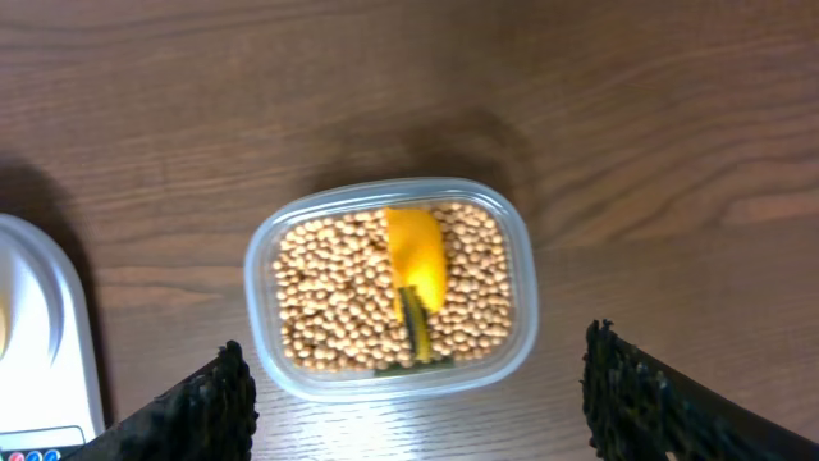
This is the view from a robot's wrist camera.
Prompt: what move, relative to the hand itself, reaches the scale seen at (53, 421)
a: left by 10 inches; down by 7 inches; forward by 6 inches
b: right by 10 inches; up by 7 inches; forward by 6 inches
c: right by 10 inches; down by 7 inches; forward by 6 inches
d: left by 10 inches; up by 7 inches; forward by 6 inches
Response: a

